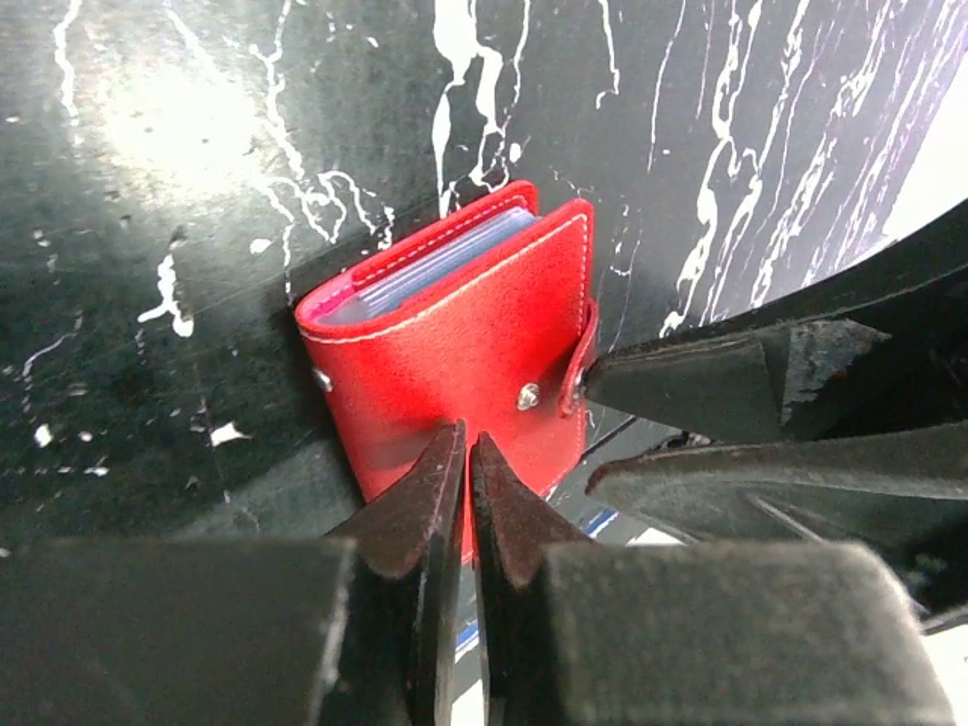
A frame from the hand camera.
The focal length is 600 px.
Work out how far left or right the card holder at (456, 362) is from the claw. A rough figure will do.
Left: 2 mm
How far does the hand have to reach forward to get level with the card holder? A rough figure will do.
9 mm
